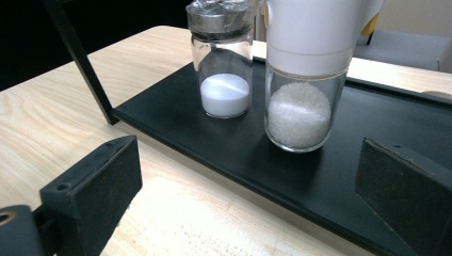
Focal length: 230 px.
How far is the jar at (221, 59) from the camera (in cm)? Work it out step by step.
Actual size ≈ 5.6 cm
Edge pixels: (193, 59), (252, 59)
Apparent size = 252 - 193 = 59 px
Distance from the camera = focal length × actual size / apparent size = 230 × 5.6 / 59 = 21.8 cm
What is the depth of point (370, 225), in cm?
15.8
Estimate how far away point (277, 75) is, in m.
0.165
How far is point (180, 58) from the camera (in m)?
0.406
